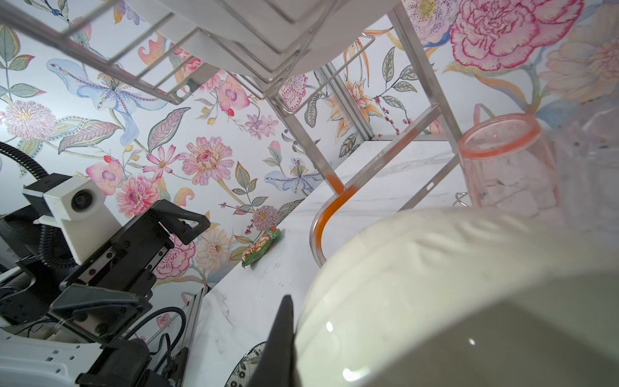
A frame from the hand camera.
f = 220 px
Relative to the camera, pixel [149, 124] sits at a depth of 0.613 m.
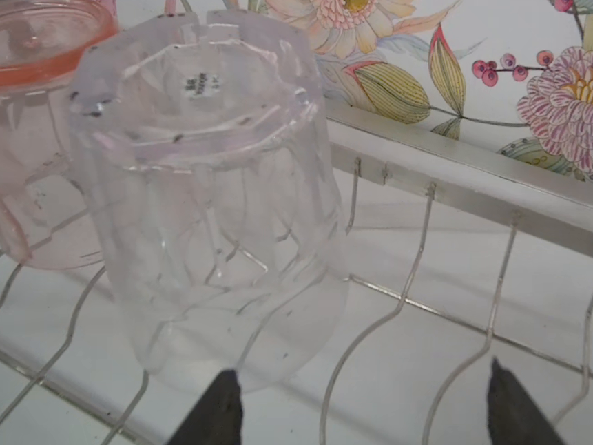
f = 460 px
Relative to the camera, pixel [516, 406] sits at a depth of 0.083 m.
